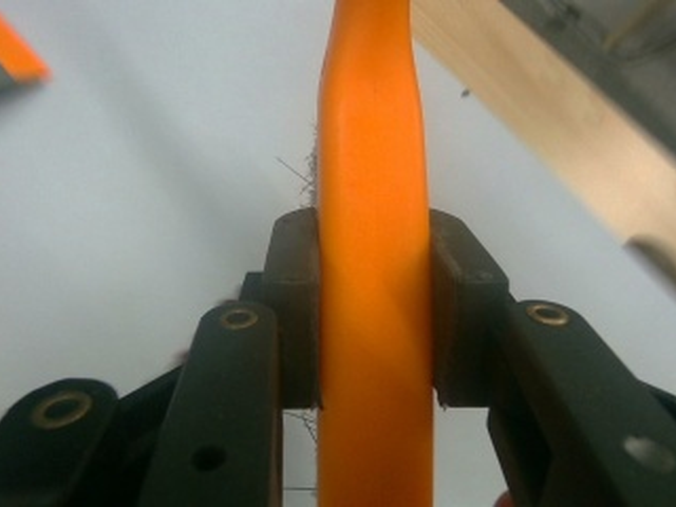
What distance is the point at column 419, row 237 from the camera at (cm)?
Around 8.5 centimeters.
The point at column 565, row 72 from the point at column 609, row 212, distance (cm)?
That's roughly 10.4 centimeters.
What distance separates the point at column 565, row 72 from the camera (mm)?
310 millimeters or so.
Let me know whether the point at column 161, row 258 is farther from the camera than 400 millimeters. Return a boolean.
false
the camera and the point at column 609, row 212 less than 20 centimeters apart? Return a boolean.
false
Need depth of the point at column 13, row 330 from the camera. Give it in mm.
Around 179 millimeters.
